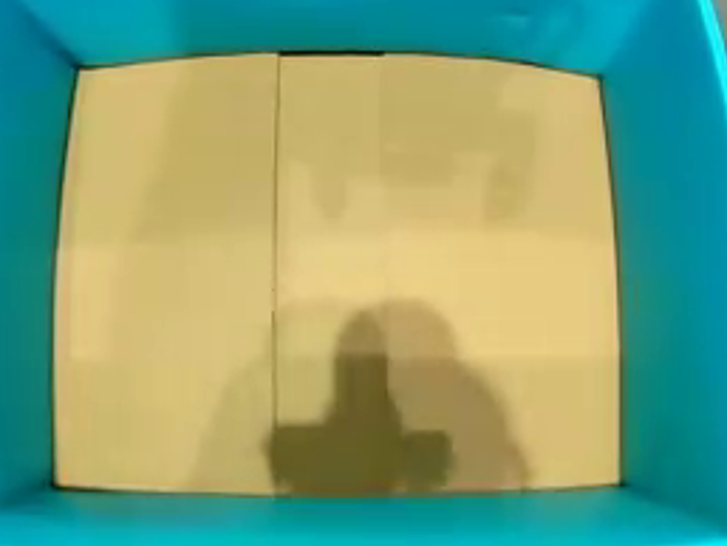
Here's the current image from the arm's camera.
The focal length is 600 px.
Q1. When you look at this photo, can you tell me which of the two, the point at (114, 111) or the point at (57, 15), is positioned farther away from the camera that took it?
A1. The point at (114, 111) is further.

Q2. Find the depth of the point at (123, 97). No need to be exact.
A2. It's roughly 37 centimetres from the lens.

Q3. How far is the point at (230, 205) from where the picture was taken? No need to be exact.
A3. I'd estimate 35 centimetres.

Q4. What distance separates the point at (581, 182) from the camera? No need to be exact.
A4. Looks like 36 centimetres.

